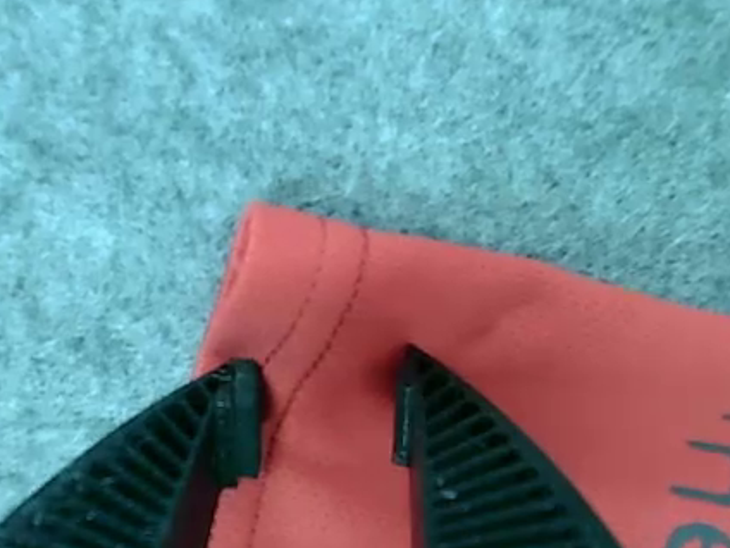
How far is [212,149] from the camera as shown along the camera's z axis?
4.30 inches

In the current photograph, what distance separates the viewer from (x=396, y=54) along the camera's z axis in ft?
0.357

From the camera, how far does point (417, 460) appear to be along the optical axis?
10.4 centimetres

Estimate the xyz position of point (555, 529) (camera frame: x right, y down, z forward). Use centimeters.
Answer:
(2.1, 2.9, 9.2)

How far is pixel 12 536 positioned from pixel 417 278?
6.3 cm

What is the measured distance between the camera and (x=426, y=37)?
0.109 meters

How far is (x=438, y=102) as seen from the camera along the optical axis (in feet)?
0.368

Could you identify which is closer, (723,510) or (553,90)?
(553,90)

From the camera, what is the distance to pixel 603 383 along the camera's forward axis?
0.128m

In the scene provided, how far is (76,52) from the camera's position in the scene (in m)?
0.102

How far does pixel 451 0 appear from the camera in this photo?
0.354 ft

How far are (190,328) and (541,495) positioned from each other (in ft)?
0.179

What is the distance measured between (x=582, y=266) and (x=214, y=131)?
0.059m

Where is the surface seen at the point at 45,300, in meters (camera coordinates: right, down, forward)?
(-0.047, 0.004, 0.112)

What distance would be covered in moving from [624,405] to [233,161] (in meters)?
0.073

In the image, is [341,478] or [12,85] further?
[341,478]

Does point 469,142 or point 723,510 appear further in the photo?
point 723,510

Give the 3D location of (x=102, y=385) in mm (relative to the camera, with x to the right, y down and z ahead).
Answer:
(-41, 17, 118)

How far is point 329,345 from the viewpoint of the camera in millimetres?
119

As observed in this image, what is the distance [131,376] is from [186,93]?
44 millimetres

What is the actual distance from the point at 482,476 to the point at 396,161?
0.147 ft
